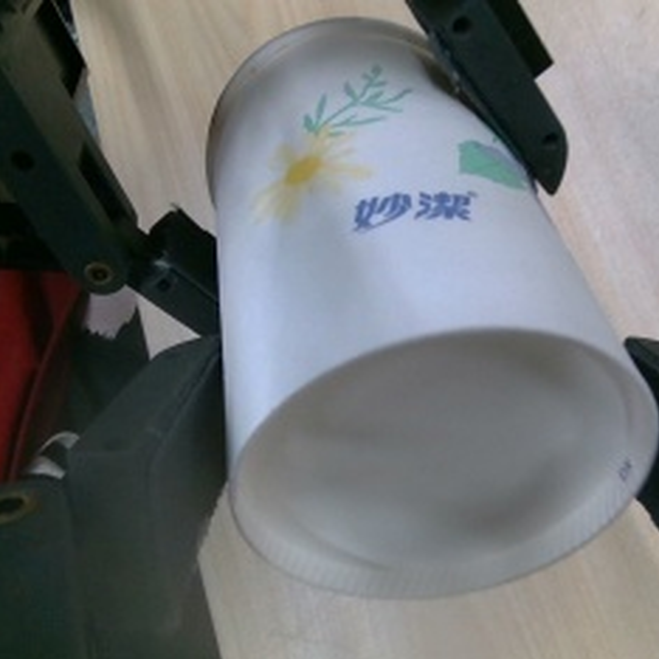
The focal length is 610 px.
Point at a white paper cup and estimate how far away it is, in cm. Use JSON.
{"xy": [446, 418], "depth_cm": 6.6}
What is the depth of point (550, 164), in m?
0.110
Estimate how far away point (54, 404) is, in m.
0.286
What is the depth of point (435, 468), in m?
0.078
